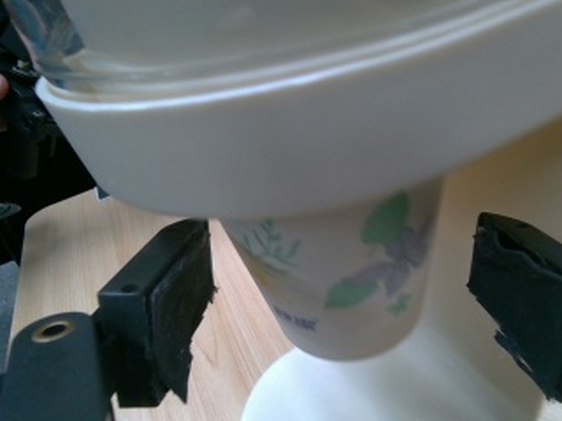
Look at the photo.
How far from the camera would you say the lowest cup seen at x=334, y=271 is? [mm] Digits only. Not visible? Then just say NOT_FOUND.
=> 86
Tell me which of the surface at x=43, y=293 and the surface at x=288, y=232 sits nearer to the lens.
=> surface at x=288, y=232
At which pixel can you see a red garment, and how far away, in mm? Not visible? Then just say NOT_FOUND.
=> NOT_FOUND
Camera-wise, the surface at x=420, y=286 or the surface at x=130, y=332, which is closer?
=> surface at x=130, y=332
